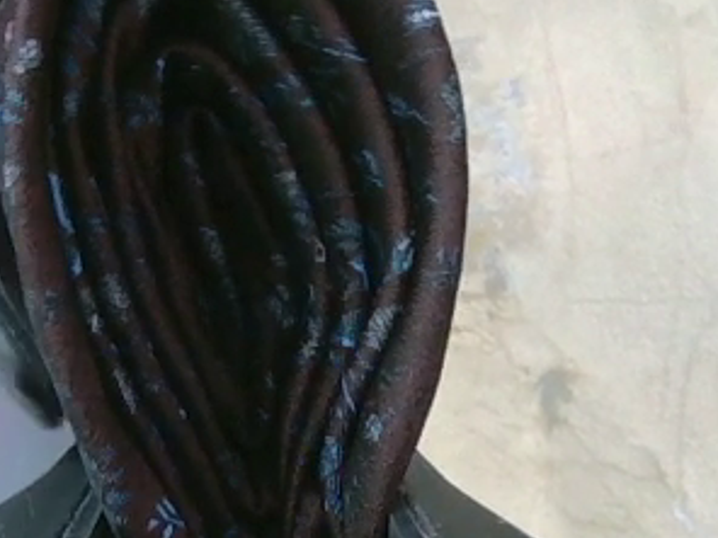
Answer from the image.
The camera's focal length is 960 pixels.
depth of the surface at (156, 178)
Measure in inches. 3.9
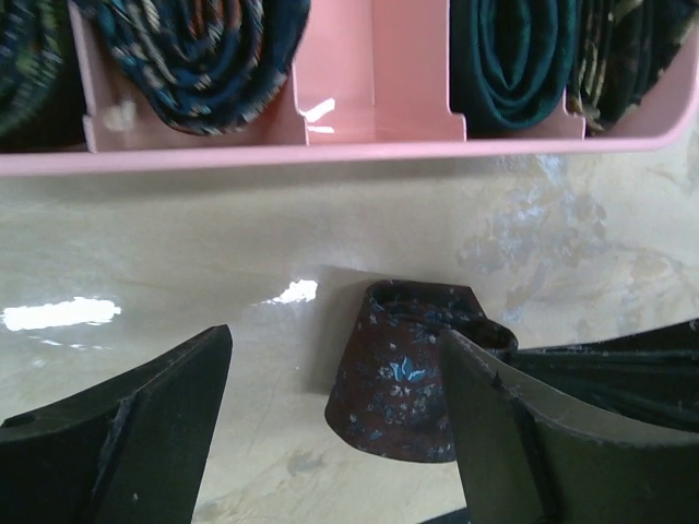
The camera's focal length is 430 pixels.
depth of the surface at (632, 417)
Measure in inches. 6.2
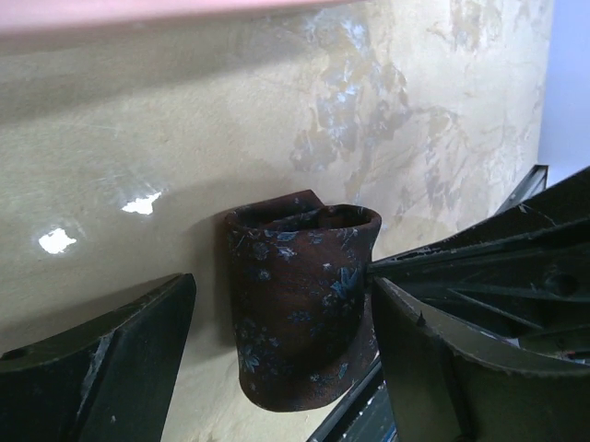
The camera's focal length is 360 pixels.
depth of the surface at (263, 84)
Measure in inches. 6.5
